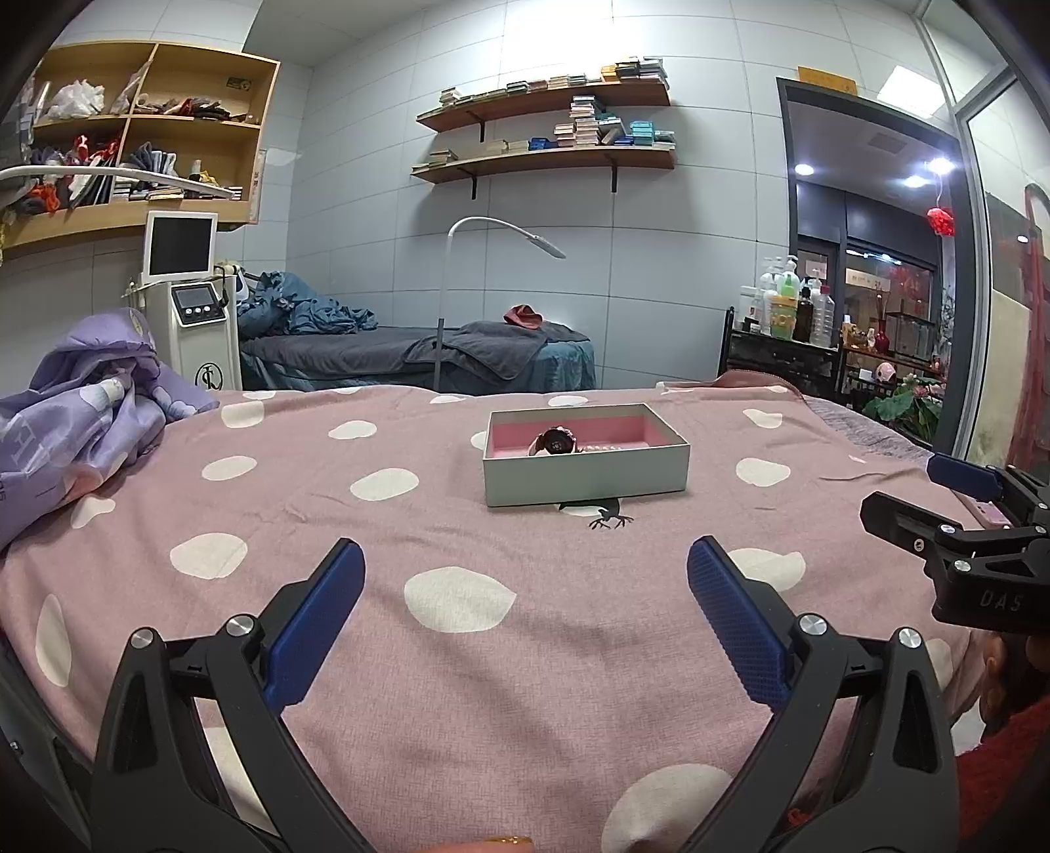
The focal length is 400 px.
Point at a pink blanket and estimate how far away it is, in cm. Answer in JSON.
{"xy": [526, 670], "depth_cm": 18.1}
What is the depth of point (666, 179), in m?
1.361
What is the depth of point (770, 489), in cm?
35.4
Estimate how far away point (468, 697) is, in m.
0.166
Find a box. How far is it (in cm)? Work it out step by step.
Position in the image: (650, 457)
Edges: (483, 459), (689, 447)
Span in the image = √((689 - 483)² + (459 - 447)²) = 206 px
Actual span ≈ 19.7 cm
Distance = focal length · actual span / span in the image = 400 · 19.7 / 206 = 38.3 cm
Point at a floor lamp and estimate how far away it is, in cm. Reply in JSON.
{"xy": [548, 247], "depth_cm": 128.3}
